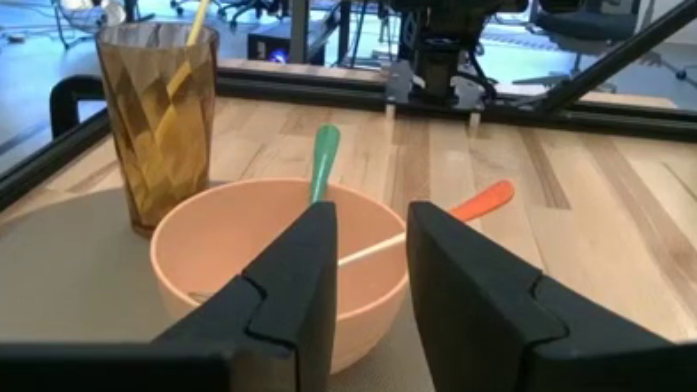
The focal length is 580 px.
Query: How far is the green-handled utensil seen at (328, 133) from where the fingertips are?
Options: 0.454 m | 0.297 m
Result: 0.297 m
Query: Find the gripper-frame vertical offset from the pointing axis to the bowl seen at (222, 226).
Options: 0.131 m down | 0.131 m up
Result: 0.131 m down
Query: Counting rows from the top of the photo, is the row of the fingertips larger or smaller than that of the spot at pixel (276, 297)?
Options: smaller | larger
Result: smaller
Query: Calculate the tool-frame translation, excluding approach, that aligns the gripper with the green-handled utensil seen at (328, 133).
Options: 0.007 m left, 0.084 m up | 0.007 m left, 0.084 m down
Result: 0.007 m left, 0.084 m down
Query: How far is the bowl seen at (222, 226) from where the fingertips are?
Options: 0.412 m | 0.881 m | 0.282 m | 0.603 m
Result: 0.282 m
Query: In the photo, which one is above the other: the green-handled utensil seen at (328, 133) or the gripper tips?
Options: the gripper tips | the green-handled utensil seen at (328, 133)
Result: the green-handled utensil seen at (328, 133)
